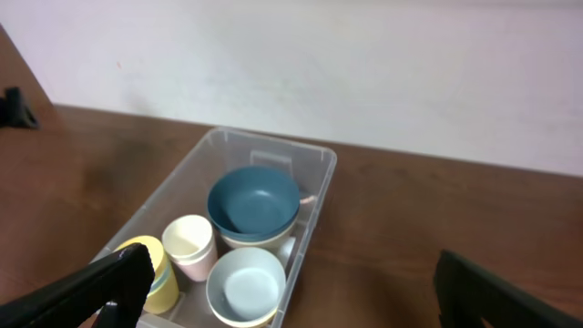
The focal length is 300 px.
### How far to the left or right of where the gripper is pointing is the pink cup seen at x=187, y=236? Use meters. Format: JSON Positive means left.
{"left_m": 0.167}

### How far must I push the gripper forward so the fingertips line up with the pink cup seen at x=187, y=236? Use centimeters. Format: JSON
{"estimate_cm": 31.3}

